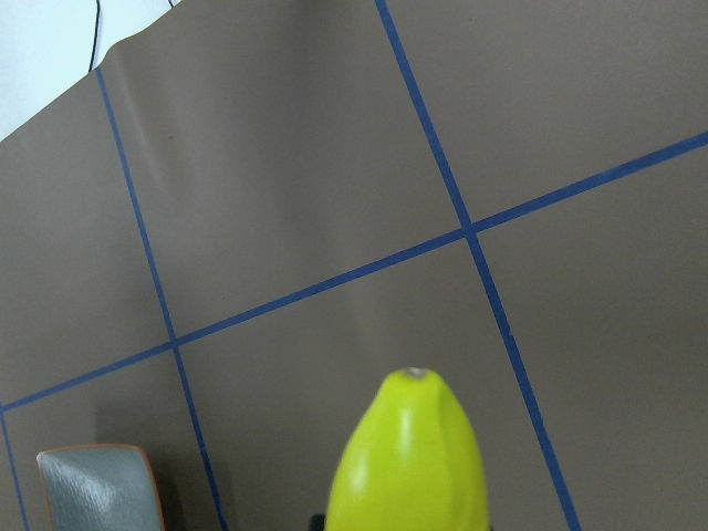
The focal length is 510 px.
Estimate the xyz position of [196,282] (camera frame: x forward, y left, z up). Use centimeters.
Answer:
(63.4, 19.6, -2.4)

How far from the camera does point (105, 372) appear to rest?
27.91 inches

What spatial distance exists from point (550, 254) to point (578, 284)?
35 millimetres

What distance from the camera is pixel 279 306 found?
581mm

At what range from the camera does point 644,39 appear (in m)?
0.420

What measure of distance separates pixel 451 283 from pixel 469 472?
0.360 m

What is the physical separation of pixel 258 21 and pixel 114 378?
0.502m

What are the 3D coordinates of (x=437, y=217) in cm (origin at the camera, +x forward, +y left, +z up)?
(49.9, -8.1, 4.5)

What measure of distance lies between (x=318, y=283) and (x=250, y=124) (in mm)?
204

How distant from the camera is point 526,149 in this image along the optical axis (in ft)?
1.515

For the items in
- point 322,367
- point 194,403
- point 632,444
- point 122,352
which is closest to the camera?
point 632,444

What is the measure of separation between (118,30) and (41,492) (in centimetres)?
74.1

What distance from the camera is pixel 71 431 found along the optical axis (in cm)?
74.2

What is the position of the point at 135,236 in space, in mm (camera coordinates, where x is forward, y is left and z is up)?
(678, 291, 37)

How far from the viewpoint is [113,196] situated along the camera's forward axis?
69.5 cm

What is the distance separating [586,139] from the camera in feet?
1.443

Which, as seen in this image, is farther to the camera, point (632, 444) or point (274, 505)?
point (274, 505)

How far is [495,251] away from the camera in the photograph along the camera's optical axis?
47.5 cm

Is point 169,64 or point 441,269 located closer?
point 441,269

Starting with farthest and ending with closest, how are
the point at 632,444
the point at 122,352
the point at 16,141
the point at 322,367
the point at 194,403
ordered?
the point at 16,141
the point at 122,352
the point at 194,403
the point at 322,367
the point at 632,444

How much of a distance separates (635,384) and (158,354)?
1.788 ft

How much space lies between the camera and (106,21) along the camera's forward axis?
33.18 inches

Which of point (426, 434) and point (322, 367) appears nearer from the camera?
point (426, 434)
